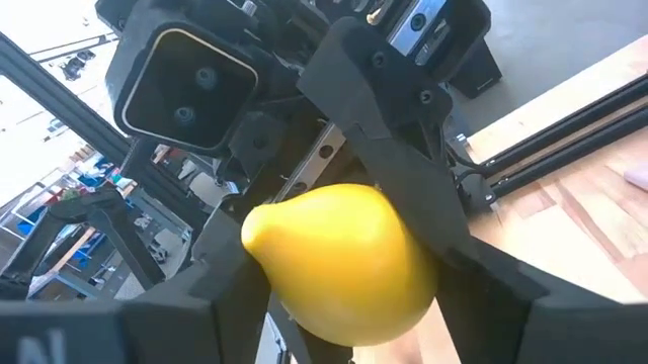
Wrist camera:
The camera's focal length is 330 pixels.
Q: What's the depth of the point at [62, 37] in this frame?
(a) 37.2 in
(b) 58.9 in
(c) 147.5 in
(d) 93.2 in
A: (c)
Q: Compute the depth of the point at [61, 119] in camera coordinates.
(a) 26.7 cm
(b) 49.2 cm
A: (b)
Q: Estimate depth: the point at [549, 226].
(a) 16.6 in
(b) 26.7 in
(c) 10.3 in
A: (a)
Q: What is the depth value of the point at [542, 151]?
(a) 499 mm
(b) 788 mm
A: (a)
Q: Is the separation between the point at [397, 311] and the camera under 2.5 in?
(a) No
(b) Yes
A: (a)
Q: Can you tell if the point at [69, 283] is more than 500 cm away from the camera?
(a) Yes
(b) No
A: (b)
